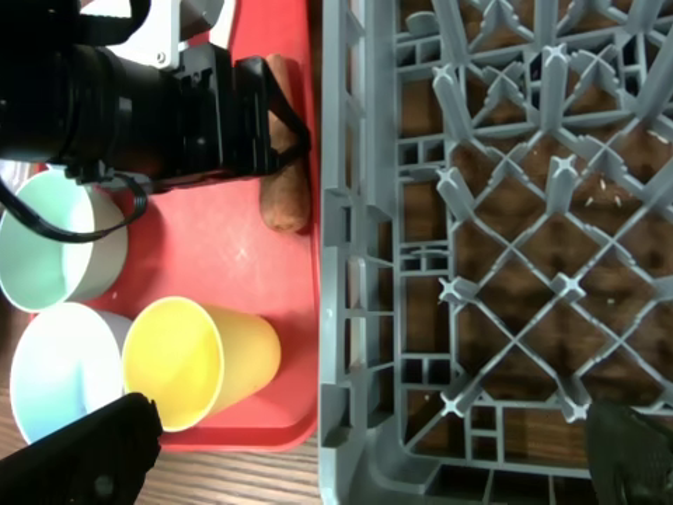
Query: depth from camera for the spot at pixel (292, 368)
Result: The camera is 333 mm from the spot at pixel (292, 368).
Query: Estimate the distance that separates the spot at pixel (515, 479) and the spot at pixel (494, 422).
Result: ~32 mm
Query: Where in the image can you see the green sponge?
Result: I don't see the green sponge anywhere in the frame.
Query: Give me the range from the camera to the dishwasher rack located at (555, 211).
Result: Roughly 260 mm from the viewpoint.
